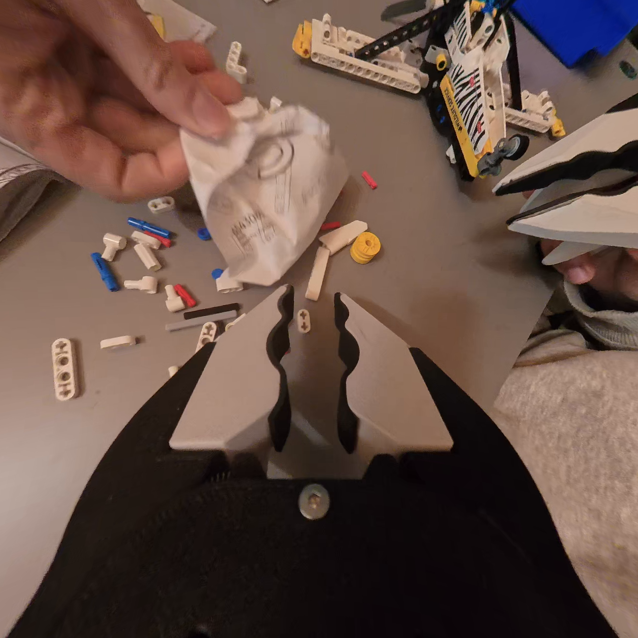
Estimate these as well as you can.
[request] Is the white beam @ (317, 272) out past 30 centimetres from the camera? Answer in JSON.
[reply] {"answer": false}
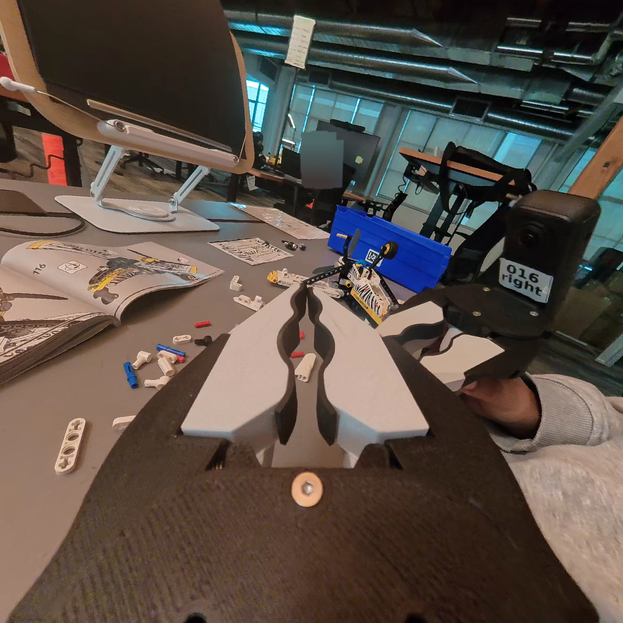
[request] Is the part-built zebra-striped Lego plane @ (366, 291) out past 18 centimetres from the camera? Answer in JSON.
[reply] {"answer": true}
